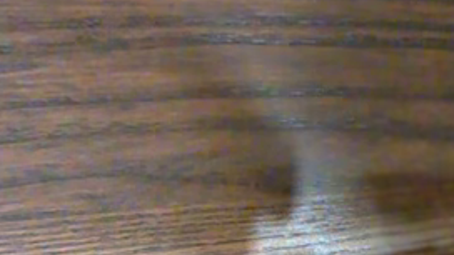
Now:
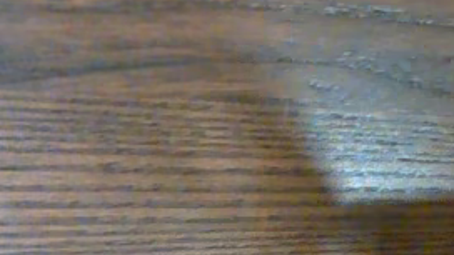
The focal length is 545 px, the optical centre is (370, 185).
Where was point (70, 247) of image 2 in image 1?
out of view
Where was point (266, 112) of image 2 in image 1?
[47, 224]
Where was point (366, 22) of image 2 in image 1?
[123, 137]
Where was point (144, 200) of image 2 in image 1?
out of view
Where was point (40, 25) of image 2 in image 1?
out of view
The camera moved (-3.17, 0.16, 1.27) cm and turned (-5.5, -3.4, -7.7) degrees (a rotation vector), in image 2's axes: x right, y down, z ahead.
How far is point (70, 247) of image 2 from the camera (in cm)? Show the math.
Match in image 1: out of view, so can't triangulate
Estimated depth ≈ 7.7 cm
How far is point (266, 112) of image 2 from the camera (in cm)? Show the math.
Match in image 1: (47, 224)
Lens distortion: small
Corrected for the turn = (47, 224) rotated by (5.5, 3.4, 7.7) degrees = (90, 131)
Disparity in x = 90 - 266 = -176 px
Pixels from centre = 90 - 370 = -280 px
Depth = (focal length * move right - pixels from centre * move ahead) / disparity = (545 * (-3.17) - (-280) * 1.27) / (-176) = (-1727.65 - (-355.6)) / (-176) = -1372.05 / (-176) = 7.8 cm
